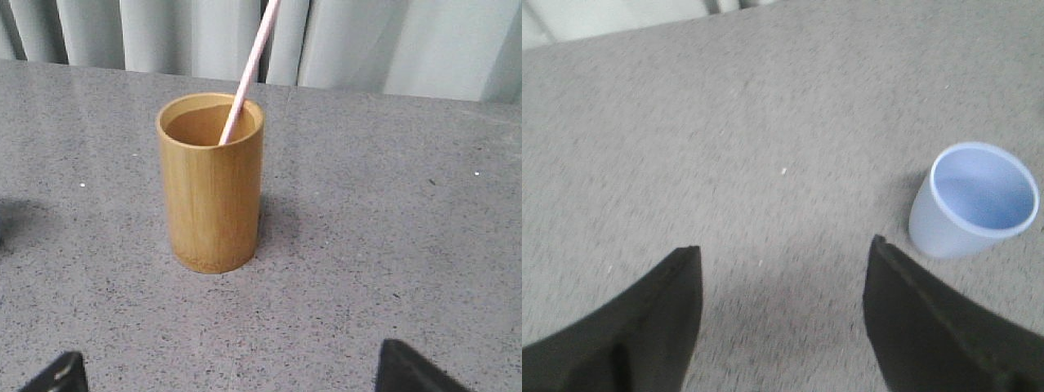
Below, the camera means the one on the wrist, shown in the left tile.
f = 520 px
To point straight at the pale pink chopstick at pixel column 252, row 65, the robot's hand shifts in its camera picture up.
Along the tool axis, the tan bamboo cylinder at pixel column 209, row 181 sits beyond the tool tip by 27.0 cm.
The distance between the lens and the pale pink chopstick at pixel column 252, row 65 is 40.1 cm.
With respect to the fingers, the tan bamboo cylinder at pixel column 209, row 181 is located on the left.
